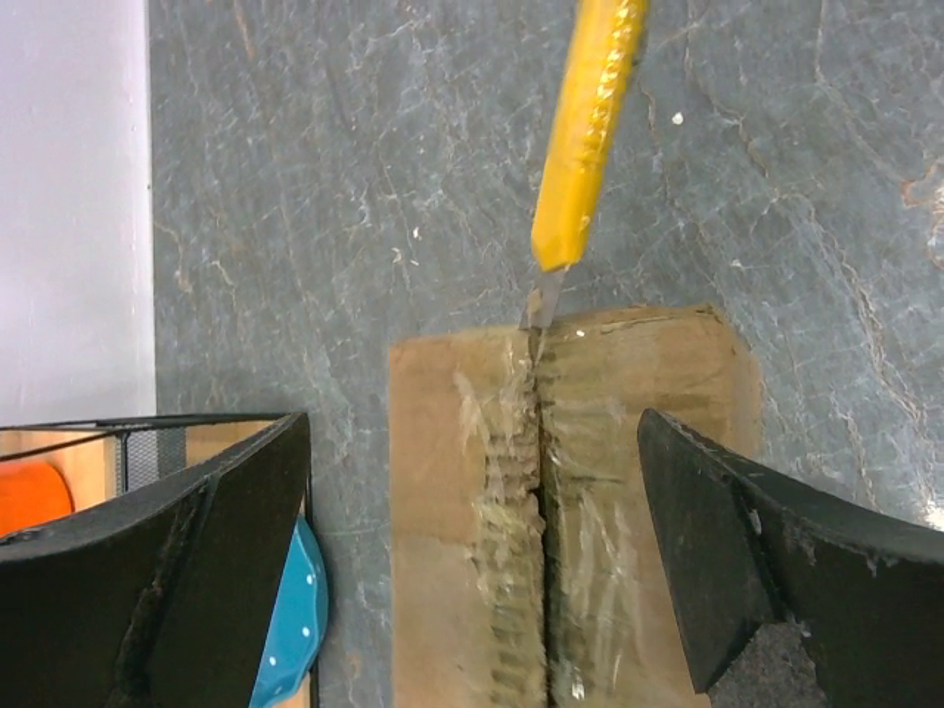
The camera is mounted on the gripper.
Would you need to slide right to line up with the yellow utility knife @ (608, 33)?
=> yes
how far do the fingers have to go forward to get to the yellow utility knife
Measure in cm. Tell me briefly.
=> Roughly 5.3 centimeters.
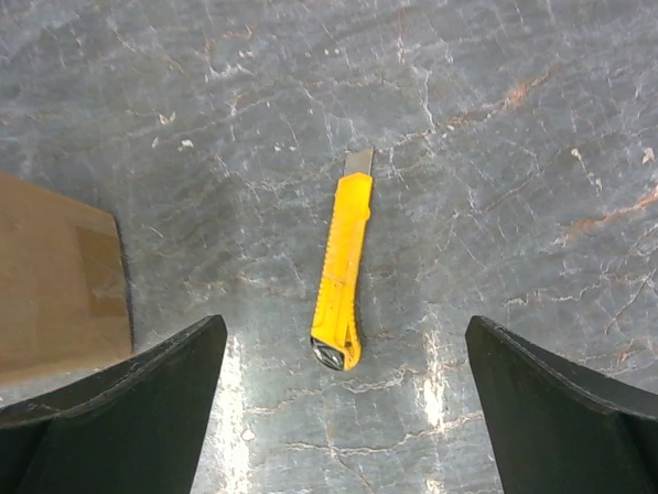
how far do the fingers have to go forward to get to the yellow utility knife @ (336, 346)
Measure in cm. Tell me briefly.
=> Roughly 5.6 centimeters.
